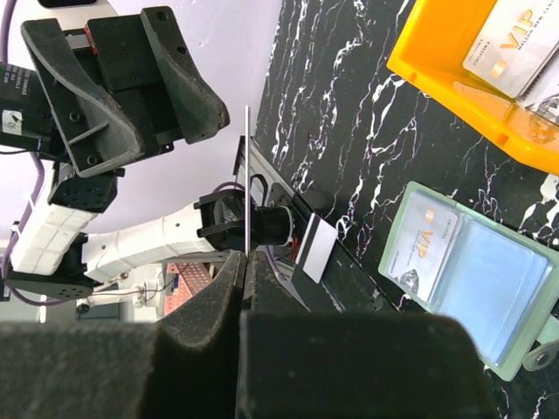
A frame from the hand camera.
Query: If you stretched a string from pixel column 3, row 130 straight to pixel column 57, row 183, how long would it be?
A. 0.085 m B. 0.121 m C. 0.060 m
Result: A.
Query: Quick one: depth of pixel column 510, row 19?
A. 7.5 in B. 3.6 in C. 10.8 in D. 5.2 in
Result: C.
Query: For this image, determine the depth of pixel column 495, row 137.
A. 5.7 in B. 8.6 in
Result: B.
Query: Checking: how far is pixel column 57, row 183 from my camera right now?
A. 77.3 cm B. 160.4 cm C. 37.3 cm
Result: C.
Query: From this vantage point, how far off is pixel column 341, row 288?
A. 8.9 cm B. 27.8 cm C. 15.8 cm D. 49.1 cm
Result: D.
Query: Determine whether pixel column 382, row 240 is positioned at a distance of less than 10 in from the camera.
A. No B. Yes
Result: A.
